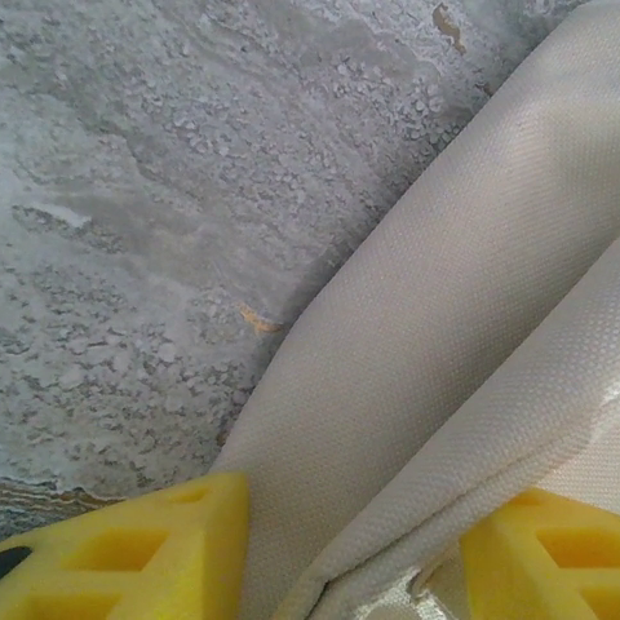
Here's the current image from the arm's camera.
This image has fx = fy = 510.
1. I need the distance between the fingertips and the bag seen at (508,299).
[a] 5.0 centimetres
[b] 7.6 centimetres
a
